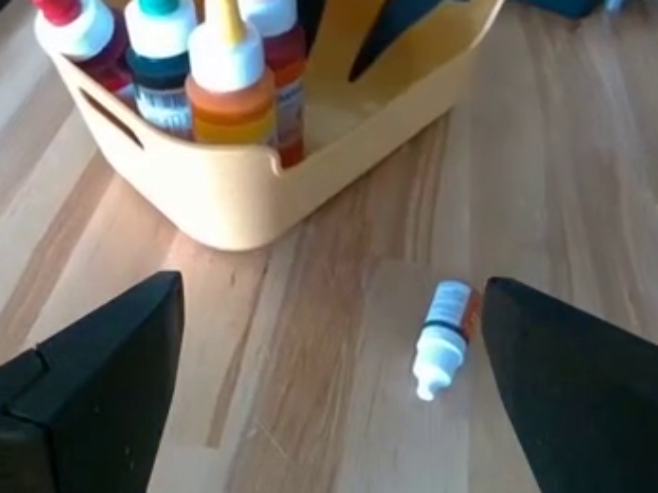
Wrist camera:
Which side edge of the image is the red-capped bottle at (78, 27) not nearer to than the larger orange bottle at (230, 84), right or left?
right
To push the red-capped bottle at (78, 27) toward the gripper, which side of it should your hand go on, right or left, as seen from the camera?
left
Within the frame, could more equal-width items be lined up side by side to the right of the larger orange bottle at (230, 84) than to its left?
yes
